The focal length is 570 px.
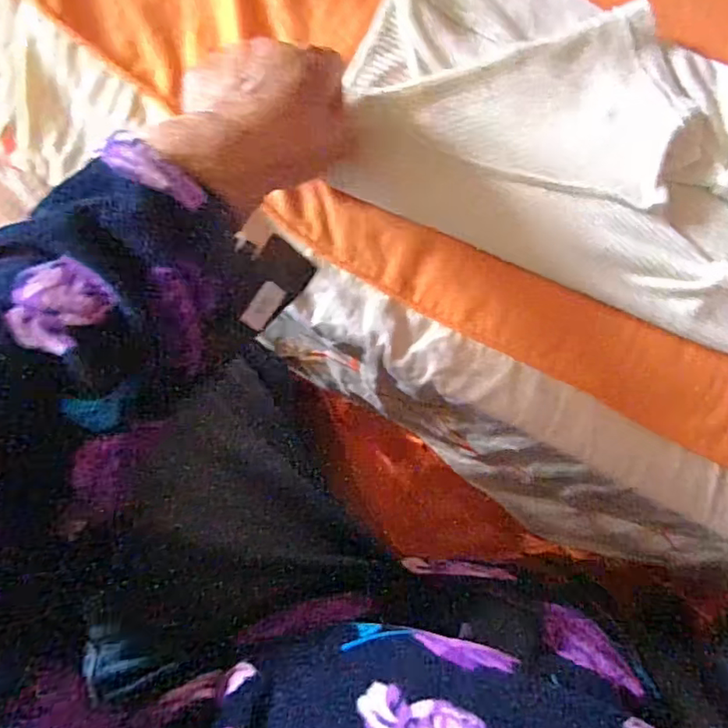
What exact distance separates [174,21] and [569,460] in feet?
1.265

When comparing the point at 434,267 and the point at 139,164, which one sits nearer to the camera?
the point at 139,164

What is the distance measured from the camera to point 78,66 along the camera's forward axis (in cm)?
38.9

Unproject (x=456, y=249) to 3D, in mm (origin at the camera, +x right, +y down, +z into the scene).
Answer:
(64, -75, 367)

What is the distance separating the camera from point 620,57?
0.362 metres

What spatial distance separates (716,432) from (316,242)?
0.302 m

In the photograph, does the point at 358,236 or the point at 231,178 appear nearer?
the point at 231,178

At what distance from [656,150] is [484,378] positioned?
0.190 m

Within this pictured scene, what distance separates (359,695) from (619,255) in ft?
0.985

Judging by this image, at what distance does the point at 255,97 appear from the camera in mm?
291

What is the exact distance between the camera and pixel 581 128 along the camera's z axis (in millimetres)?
361

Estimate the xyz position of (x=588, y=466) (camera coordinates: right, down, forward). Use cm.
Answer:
(15.3, 6.8, 36.1)

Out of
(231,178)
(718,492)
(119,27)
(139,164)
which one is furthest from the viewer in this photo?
(119,27)

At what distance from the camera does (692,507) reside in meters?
0.350

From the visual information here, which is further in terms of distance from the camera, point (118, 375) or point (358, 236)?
point (358, 236)

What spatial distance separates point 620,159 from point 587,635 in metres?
0.295

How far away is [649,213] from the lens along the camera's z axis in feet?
1.166

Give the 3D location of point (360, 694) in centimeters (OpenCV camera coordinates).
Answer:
(0.1, 11.4, 19.9)

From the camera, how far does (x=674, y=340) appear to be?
0.357 meters

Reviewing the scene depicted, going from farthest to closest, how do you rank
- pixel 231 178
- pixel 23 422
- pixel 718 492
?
pixel 718 492
pixel 231 178
pixel 23 422

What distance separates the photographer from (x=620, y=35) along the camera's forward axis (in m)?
0.363

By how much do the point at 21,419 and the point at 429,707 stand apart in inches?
6.89

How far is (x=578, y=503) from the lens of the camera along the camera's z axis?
0.457 m
